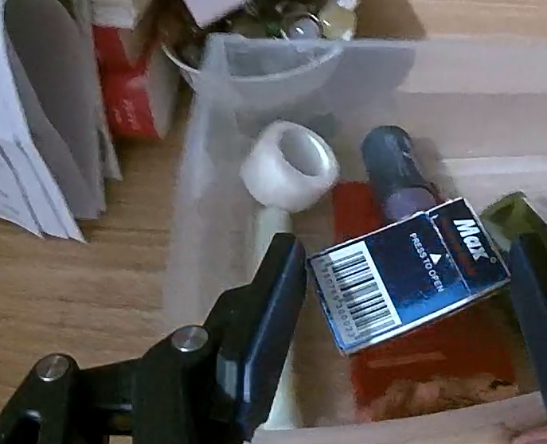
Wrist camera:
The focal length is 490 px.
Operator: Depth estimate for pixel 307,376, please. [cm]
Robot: Roughly 19.1cm.
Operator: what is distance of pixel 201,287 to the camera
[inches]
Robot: Roughly 5.8in.
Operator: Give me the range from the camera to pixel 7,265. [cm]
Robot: Roughly 23.3cm.
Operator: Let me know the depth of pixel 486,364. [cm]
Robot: Roughly 15.7cm.
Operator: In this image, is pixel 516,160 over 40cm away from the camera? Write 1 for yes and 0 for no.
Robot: 0
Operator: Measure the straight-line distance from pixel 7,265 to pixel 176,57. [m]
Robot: Roughly 0.143m.
